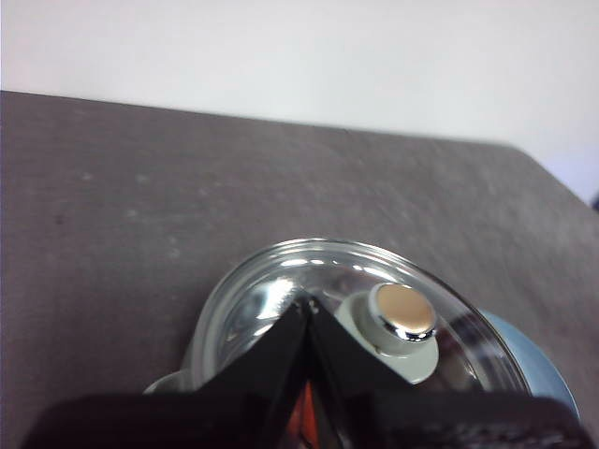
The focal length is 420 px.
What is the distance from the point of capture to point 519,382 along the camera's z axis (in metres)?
0.315

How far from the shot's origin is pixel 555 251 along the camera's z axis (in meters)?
0.769

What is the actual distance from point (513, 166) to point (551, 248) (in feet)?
1.016

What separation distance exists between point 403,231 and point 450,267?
0.294 ft

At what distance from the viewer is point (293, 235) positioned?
0.585m

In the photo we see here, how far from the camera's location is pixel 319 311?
0.387 ft

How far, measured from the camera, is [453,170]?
0.891 metres

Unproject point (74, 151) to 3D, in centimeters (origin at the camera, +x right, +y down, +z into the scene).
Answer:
(-31.5, -10.1, 58.0)

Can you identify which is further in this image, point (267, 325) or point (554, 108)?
point (554, 108)

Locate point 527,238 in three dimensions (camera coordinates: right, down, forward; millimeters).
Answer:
(398, 25, 771)

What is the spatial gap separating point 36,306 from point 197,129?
0.401 meters

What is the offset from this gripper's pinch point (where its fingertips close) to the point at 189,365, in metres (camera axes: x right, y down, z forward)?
(-0.071, 0.058, 0.126)

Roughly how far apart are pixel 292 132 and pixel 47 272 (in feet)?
1.642

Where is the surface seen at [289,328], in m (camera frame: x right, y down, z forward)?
(-0.004, 0.026, 0.106)

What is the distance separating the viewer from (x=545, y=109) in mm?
1037

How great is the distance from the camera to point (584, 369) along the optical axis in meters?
0.562

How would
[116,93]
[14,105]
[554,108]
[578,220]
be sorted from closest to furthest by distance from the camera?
[14,105] < [116,93] < [578,220] < [554,108]

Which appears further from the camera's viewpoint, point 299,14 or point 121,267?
point 299,14

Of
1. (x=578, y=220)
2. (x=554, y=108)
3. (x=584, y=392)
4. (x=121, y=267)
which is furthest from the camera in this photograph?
(x=554, y=108)

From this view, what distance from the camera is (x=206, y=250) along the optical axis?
0.515 meters

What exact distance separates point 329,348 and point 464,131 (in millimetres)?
1021

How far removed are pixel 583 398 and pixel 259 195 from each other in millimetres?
496

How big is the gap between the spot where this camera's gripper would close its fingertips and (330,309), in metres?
0.222

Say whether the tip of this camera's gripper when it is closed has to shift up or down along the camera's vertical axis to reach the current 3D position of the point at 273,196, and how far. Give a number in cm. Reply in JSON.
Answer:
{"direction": "up", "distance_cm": 6.9}

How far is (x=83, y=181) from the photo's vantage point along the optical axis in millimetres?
543

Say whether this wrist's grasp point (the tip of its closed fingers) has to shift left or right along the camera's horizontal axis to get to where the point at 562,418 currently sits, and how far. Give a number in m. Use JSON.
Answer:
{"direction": "right", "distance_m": 0.032}
